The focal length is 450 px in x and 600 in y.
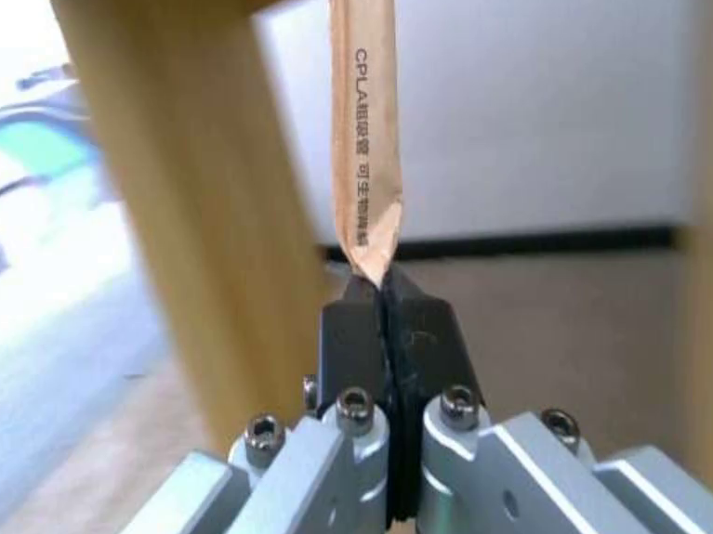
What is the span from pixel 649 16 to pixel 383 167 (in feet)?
2.92

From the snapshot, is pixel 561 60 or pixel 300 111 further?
pixel 300 111

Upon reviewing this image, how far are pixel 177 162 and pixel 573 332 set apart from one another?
2.390 feet

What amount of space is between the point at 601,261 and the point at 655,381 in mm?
297

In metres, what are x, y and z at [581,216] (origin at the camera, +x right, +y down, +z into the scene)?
(0.473, -0.078, 0.977)

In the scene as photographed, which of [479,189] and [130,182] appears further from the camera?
[479,189]

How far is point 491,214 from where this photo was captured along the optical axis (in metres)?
1.07

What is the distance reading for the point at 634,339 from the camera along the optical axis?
792 mm

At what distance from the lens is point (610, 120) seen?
89.4 centimetres

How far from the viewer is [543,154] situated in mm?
972

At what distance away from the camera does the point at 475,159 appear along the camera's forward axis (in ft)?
3.42

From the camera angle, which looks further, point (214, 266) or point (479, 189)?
point (479, 189)

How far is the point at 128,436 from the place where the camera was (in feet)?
3.39

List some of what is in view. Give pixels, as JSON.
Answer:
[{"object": "paper-wrapped stick", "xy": [364, 135]}]

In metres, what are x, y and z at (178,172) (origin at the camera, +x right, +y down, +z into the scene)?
(-0.280, -0.112, 0.708)

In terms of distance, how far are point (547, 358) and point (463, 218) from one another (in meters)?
0.36

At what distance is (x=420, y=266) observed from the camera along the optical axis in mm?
1188

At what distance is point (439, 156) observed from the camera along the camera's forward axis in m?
1.08
